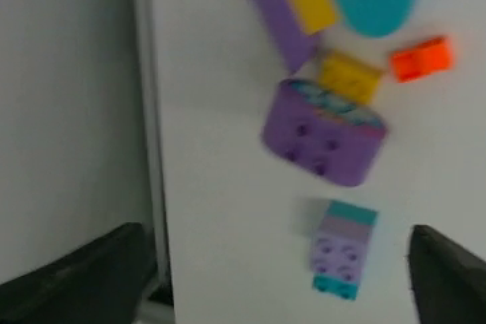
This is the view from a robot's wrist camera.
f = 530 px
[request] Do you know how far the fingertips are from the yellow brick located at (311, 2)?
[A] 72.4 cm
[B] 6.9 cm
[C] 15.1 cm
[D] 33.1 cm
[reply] [C]
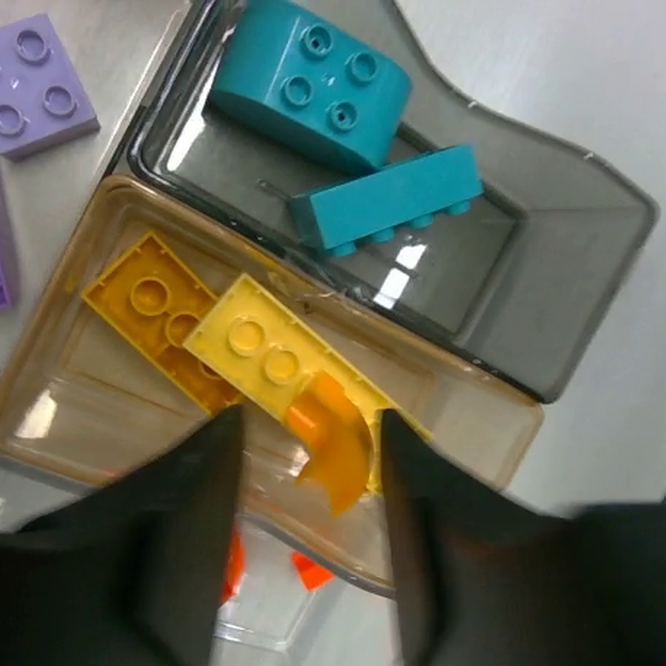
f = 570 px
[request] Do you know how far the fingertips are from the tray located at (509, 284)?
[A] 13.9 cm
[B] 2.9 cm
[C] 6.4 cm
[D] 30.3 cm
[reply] [A]
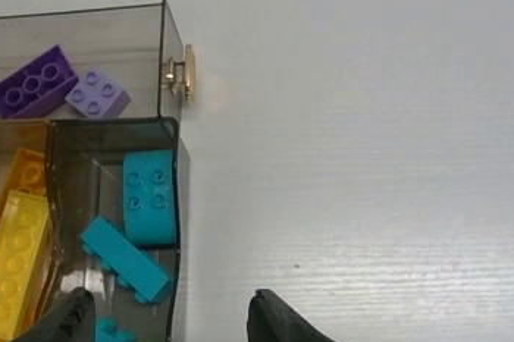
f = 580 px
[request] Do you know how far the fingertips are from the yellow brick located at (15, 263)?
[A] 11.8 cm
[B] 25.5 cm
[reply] [B]
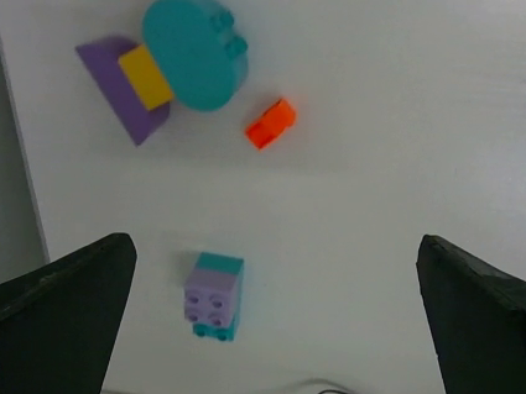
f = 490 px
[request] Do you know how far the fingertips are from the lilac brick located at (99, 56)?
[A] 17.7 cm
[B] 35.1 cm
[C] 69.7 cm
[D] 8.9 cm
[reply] [A]
